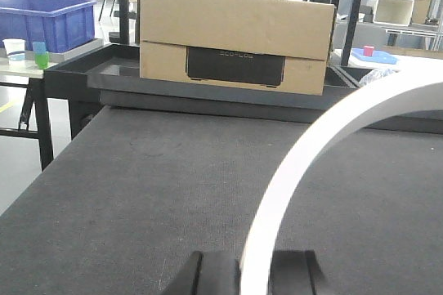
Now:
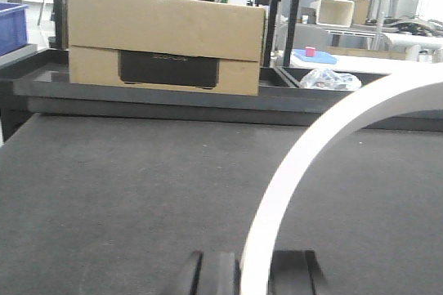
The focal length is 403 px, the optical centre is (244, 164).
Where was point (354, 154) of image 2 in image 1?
[425, 161]
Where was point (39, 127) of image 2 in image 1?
[110, 120]
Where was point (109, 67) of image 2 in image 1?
[177, 63]
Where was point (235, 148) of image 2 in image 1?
hidden
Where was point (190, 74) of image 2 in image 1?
[255, 72]
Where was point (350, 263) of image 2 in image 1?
[432, 278]
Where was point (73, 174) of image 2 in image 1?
[144, 167]
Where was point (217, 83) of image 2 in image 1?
[282, 82]
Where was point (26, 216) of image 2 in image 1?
[104, 206]
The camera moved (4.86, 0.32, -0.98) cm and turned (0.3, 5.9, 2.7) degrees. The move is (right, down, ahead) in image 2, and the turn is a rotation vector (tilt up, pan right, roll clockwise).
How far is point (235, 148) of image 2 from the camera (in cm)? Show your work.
Same point in image 1: hidden, so can't triangulate
Depth ~ 90.0 cm
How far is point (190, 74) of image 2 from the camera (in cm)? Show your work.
Same point in image 1: (255, 72)
Lens distortion: small
Corrected for the turn = (255, 72) rotated by (-0.3, -5.9, -2.7) degrees = (209, 75)
Parallax in x = 209 - 190 = 19 px
Pixels from centre = 209 - 244 = -35 px
Depth = (focal length * move right - pixels from centre * move ahead) / parallax = (403 * 4.86 - (-35) * (-0.98)) / 19 = (1958.58 - 34.3) / 19 = 1924.28 / 19 = 101.3 cm
